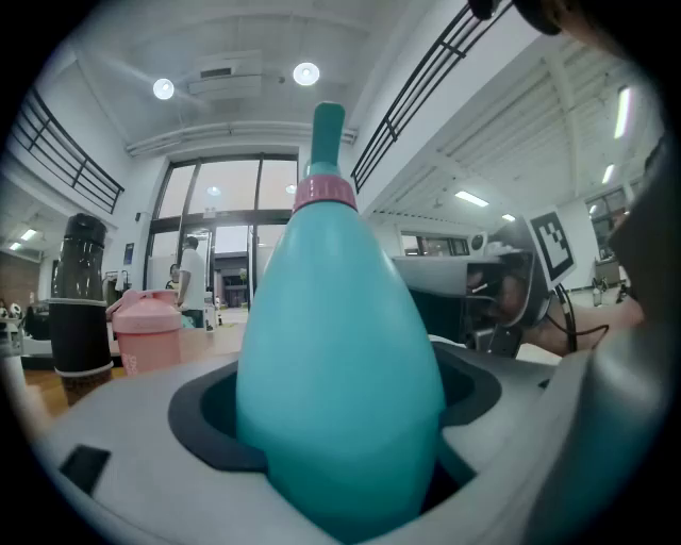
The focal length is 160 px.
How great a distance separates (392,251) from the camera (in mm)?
3818

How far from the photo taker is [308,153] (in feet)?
10.713
